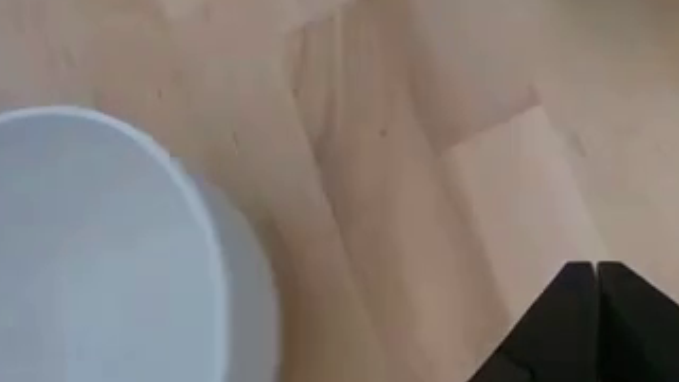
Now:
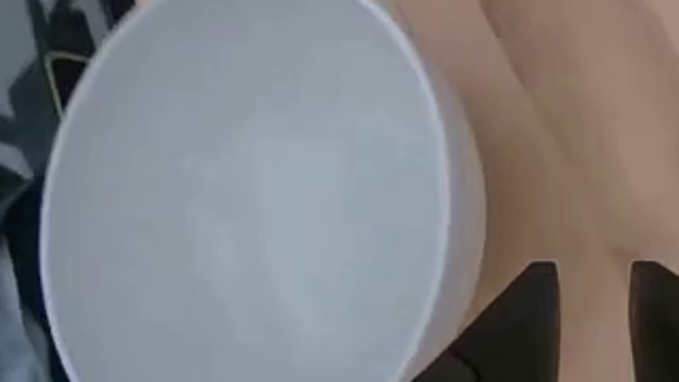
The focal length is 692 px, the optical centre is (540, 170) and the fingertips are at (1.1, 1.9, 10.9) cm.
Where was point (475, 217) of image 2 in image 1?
[264, 338]
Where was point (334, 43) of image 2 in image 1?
[131, 190]
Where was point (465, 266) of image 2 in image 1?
out of view
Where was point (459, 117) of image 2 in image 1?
[250, 243]
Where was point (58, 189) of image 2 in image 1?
out of view
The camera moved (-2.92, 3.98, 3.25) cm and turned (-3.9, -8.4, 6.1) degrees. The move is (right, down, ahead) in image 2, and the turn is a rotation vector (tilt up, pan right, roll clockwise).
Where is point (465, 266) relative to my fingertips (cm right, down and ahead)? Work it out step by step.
Match in image 1: out of view, so can't triangulate
Depth by eye ≈ 18.6 cm
Right of the camera = (x - centre x) * depth / focal length = (465 - 540) * 18.6 / 692 = -2.0 cm
Down from the camera = (y - centre y) * depth / focal length = (266 - 170) * 18.6 / 692 = 2.6 cm
From the fingertips = (right, down, depth) - fingertips = (-2.0, 2.6, 18.6) - (1.1, 1.9, 10.9) = (-3.1, 0.7, 7.7) cm
Would closing now pinch that exact spot? no
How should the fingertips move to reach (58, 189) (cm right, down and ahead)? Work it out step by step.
Match in image 1: out of view, so can't triangulate
Depth by eye ≈ 21.8 cm
Right of the camera ≈ -15.4 cm
Down from the camera ≈ 0.6 cm
From the fingertips = (right, down, depth) - fingertips = (-15.4, 0.6, 21.8) - (1.1, 1.9, 10.9) = (-16.5, -1.3, 10.9) cm
Would closing now pinch that exact spot? no
